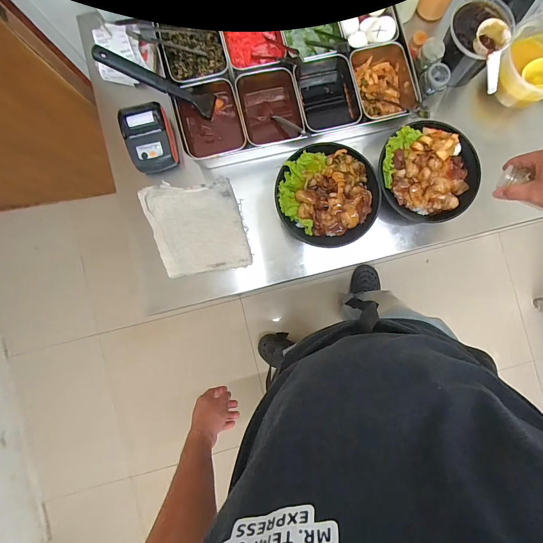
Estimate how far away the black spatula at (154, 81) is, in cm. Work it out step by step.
Endpoints: (94, 45), (215, 109)
Actual size: about 22.7 cm
Size in the image = sqrt((215 - 94)^2 + (109 - 45)^2) = 137 px
Focal length: about 320 px
Depth = focal length * actual size / size in the image = 320 * 22.7 / 137 = 53.0 cm
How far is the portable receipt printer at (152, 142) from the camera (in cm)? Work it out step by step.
Endpoints: (138, 105), (161, 172)
Actual size: about 12.6 cm
Size in the image = sqrt((161 - 138)^2 + (172 - 105)^2) = 71 px
Depth = focal length * actual size / size in the image = 320 * 12.6 / 71 = 56.8 cm
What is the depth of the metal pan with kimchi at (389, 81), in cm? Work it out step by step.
Endpoints: (377, 46), (395, 116)
Actual size: about 13.6 cm
Size in the image = sqrt((395 - 377)^2 + (116 - 46)^2) = 72 px
Depth = focal length * actual size / size in the image = 320 * 13.6 / 72 = 60.4 cm
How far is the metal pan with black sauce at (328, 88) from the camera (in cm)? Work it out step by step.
Endpoints: (321, 58), (336, 127)
Actual size: about 13.4 cm
Size in the image = sqrt((336 - 321)^2 + (127 - 58)^2) = 71 px
Depth = focal length * actual size / size in the image = 320 * 13.4 / 71 = 60.4 cm
